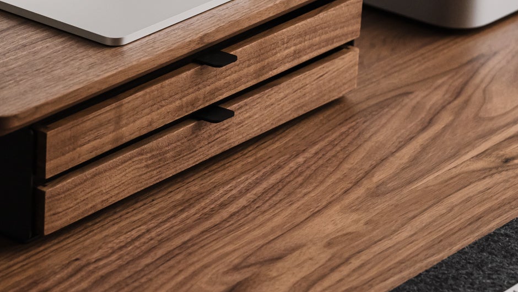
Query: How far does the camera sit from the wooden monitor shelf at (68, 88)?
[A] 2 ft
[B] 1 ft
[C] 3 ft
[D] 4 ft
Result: D
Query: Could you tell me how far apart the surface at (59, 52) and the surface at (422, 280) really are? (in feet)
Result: 1 ft.
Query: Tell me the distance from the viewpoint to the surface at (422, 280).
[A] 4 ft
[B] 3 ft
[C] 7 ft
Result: A
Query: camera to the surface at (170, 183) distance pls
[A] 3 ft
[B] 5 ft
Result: B
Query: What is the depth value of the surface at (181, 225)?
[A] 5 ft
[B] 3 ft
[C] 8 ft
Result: A
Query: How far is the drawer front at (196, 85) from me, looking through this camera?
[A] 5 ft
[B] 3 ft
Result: A
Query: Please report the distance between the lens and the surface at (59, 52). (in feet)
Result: 4 ft.
